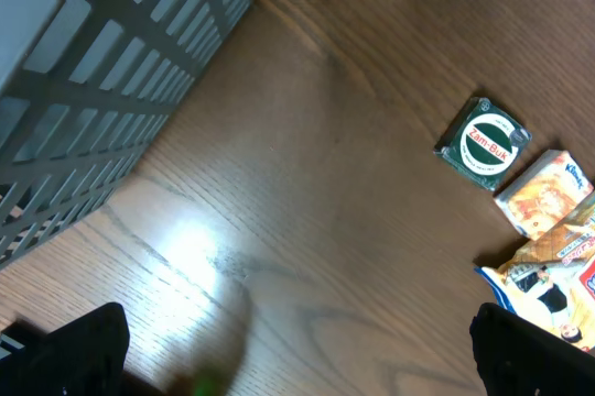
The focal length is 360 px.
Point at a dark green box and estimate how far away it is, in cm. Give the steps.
Pixel: (484, 141)
Opposite edges: (462, 173), (504, 112)
Span in the image = √((504 - 462)² + (173 - 112)²) = 74 px
Physical span ≈ 6.6 cm
Distance = focal length · physical span / span in the image = 360 · 6.6 / 74 = 32.1 cm
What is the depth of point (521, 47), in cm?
34.0
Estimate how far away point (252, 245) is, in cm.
35.6
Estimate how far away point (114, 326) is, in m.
0.09
